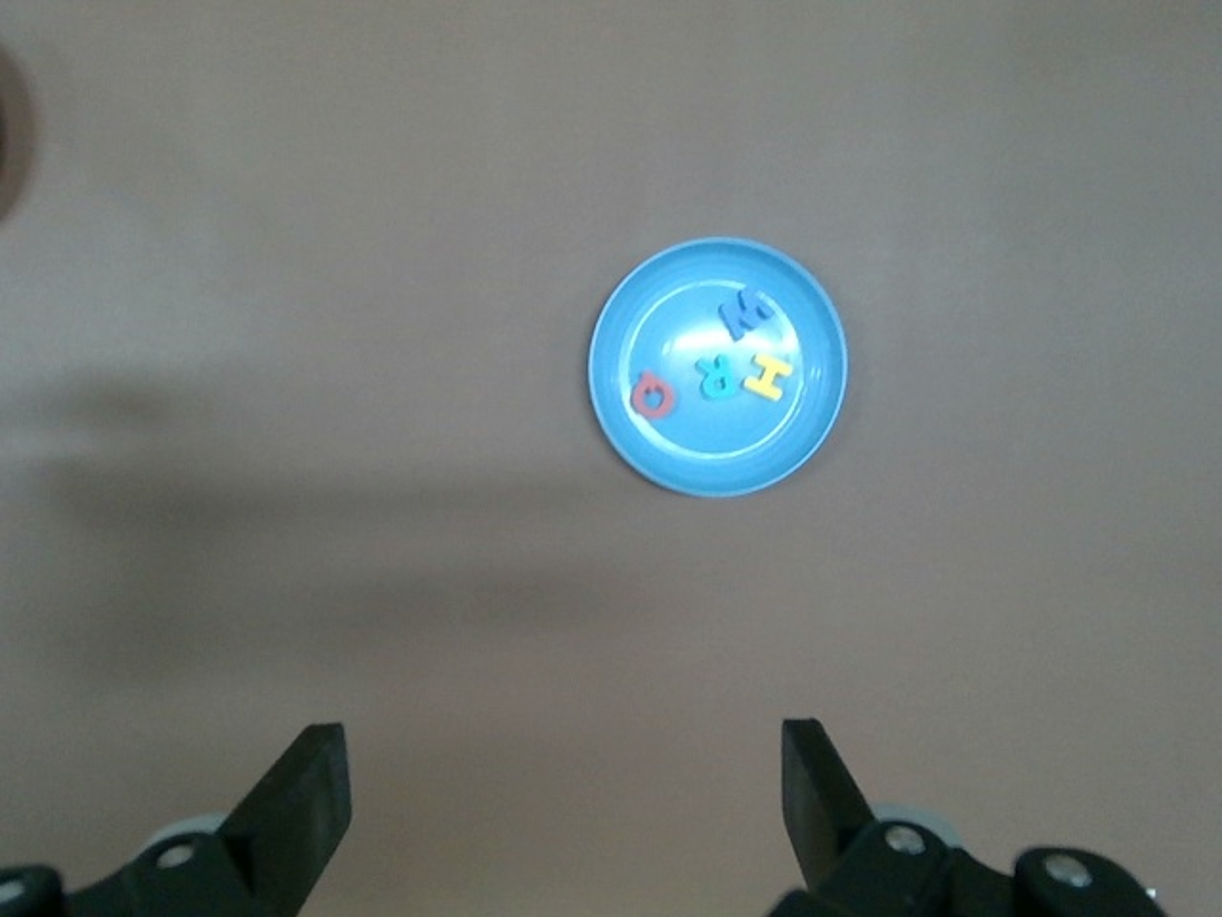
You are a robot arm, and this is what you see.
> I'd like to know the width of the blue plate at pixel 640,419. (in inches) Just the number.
7.9
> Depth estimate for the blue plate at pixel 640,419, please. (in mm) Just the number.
583
